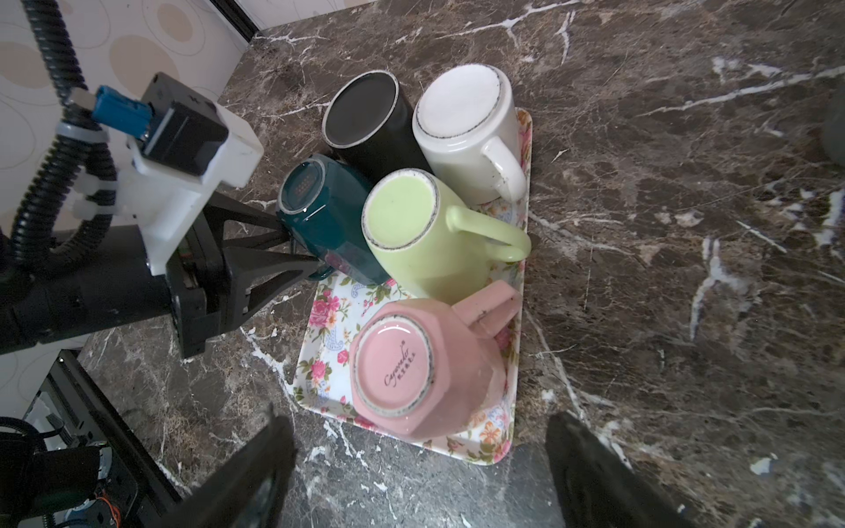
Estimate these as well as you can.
Q1. Which of the teal mug at pixel (320, 214) and the floral tray at pixel (320, 361) is the more distant one from the gripper's fingertips?
(A) the teal mug
(B) the floral tray
A1. B

Q2. Up or down in the image: which way must the teal mug at pixel (320, 214) move to reach the pink mug at pixel (402, 361)?
(A) down
(B) up
A2. A

Q3. Imagine the robot picked up the pink mug at pixel (402, 361) and placed it at the floral tray at pixel (320, 361). Would it have moved the object closer to the camera or farther from the camera?
(A) closer
(B) farther
A3. B

Q4. Going sideways, which direction moves the gripper away from the pink mug at pixel (402, 361): right or left?
(A) left
(B) right
A4. B

